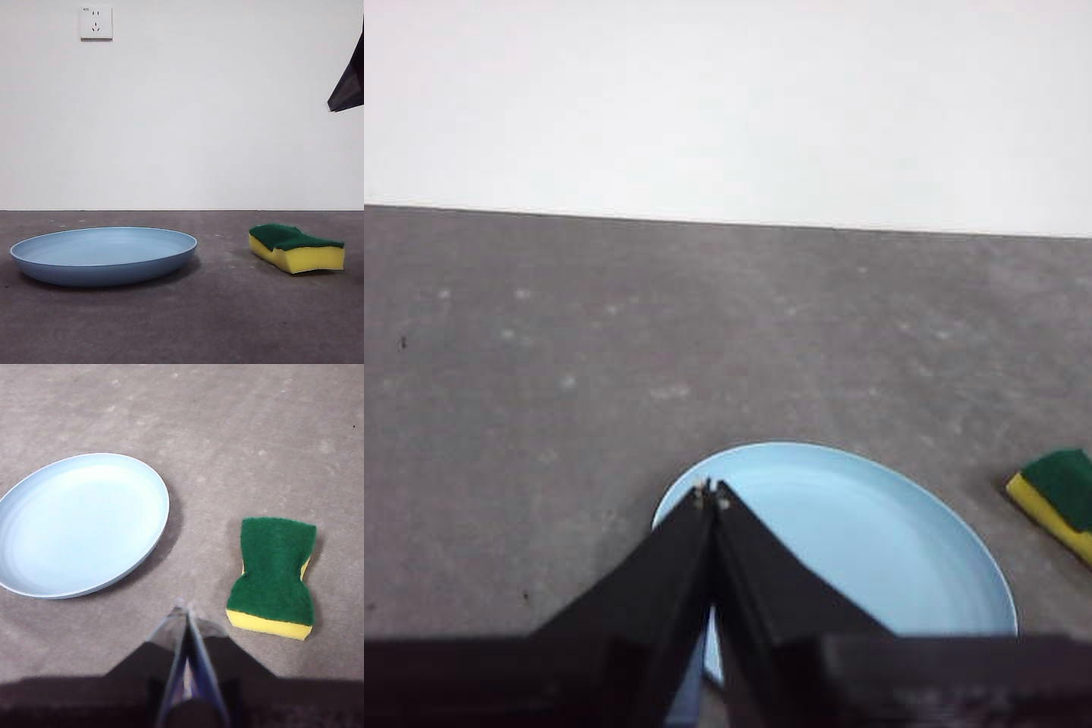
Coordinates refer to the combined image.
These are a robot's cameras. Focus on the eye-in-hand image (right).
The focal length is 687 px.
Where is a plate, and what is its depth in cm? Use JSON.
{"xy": [866, 531], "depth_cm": 43.6}
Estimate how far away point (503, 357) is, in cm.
54.3
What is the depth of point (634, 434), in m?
0.488
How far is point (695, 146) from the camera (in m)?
0.791
